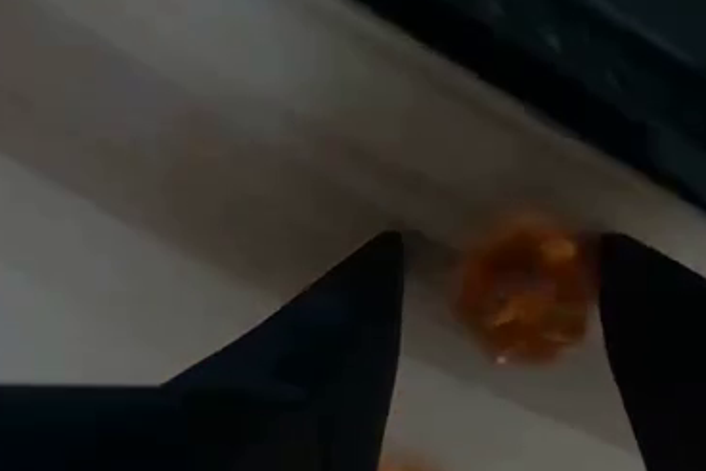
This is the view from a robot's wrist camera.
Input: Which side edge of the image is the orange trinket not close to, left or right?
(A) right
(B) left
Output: (B) left
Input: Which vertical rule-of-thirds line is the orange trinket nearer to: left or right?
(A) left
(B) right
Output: (B) right
